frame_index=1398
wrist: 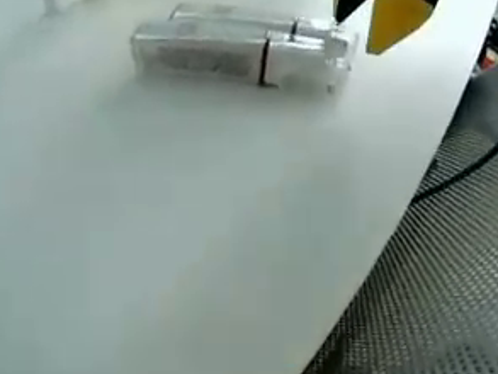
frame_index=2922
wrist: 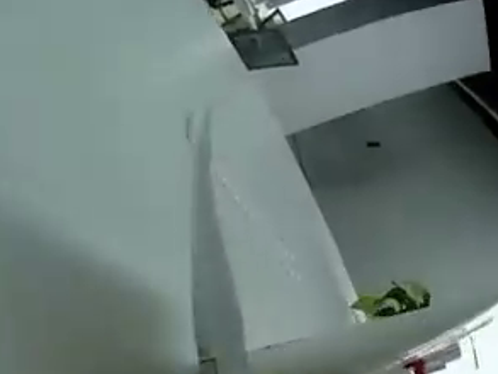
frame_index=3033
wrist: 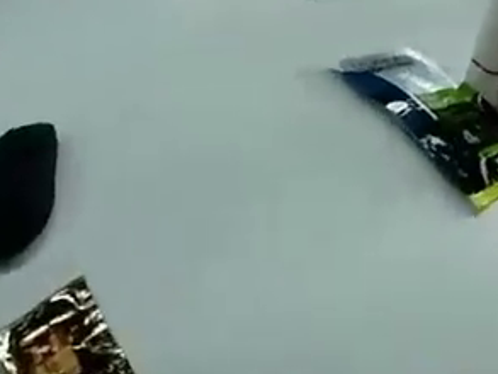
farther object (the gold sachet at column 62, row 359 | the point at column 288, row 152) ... point at column 288, row 152
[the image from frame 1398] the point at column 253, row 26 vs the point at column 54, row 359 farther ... point at column 253, row 26
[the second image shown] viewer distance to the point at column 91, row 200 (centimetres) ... 17.0
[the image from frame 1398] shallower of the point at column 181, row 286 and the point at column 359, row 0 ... point at column 181, row 286
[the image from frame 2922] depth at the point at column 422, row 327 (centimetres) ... 14.3
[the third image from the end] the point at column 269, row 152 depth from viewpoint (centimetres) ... 18.7
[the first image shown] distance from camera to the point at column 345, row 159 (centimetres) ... 18.9
